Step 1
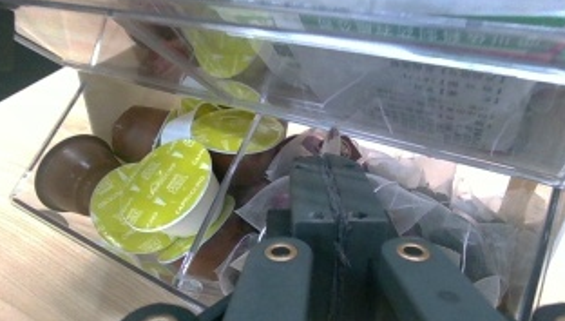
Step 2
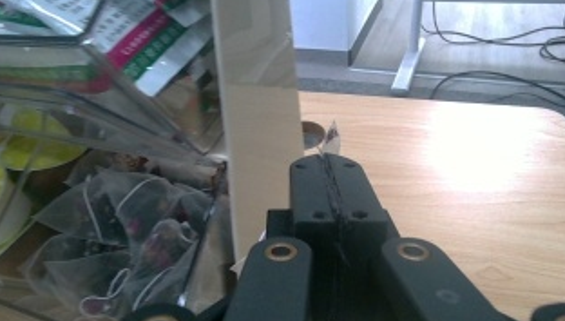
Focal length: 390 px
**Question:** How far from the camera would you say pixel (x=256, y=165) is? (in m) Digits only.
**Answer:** 0.208

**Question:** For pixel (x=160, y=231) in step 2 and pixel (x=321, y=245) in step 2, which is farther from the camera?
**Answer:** pixel (x=160, y=231) in step 2

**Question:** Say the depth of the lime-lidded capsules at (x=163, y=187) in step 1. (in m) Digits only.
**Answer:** 0.196

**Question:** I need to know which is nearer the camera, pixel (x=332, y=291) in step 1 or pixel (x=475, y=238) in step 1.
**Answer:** pixel (x=332, y=291) in step 1

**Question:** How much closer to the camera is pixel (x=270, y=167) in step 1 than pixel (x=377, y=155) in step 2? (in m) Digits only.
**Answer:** 0.151

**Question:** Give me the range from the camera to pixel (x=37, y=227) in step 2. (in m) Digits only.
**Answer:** 0.247

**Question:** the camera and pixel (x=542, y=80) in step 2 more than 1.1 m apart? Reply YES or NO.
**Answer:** YES

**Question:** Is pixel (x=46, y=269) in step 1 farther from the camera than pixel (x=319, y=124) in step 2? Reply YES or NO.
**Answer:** NO

